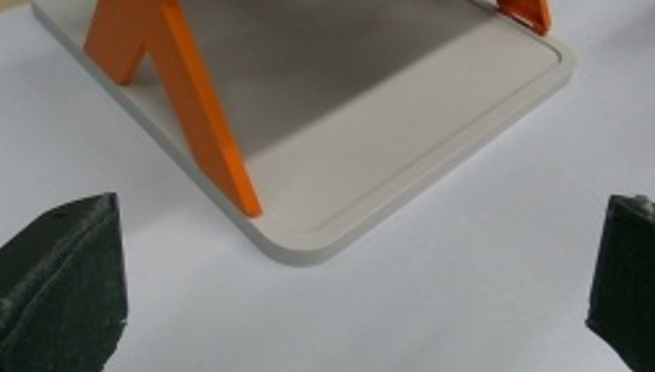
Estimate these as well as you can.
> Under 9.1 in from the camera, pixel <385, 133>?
No
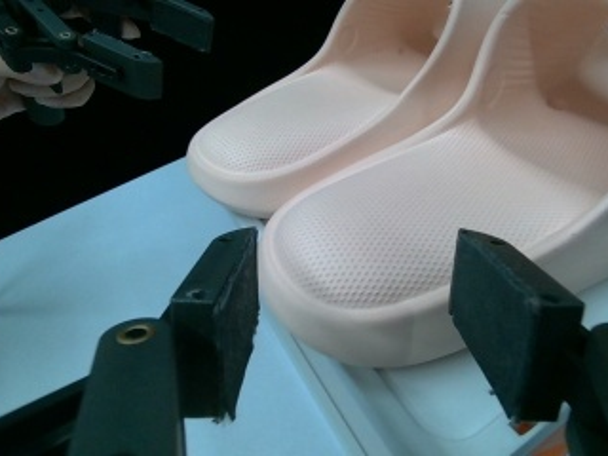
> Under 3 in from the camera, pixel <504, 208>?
No
